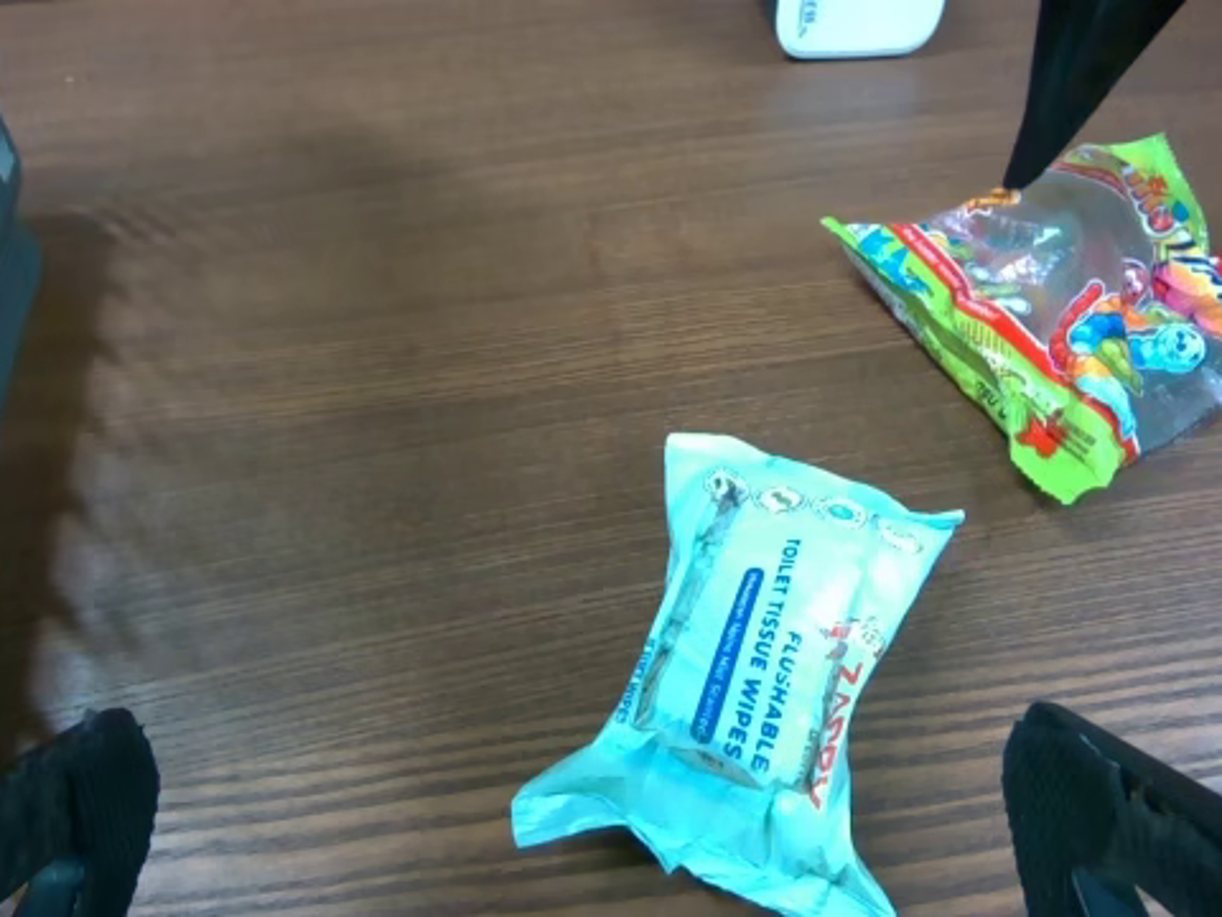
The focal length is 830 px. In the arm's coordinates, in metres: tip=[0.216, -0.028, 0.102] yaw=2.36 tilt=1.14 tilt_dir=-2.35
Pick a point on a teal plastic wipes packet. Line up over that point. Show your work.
Teal plastic wipes packet: at (711, 767)
Where the gripper would land: below the picture
Offset right in the picture ~ 0.025 m
Offset up in the picture ~ 0.025 m
Picture right, in the arm's axes = (cos(yaw), sin(yaw)) = (cos(2.36), sin(2.36)) = (-0.710, 0.704)
Picture up, in the arm's axes = (-sin(yaw), cos(yaw)) = (-0.704, -0.710)
Move = offset right * picture right + offset up * picture up = 0.025 * (-0.710, 0.704) + 0.025 * (-0.704, -0.710) = (-0.035, 0.000) m
Target = tip + move = (0.216, -0.028) + (-0.035, 0.000) = (0.181, -0.028) m
Distance to move = sqrt((-0.035)**2 + 0.000**2) = 0.035 m
Lined up before the move (within 0.02 m)? 0.035 >= 0.02, so no
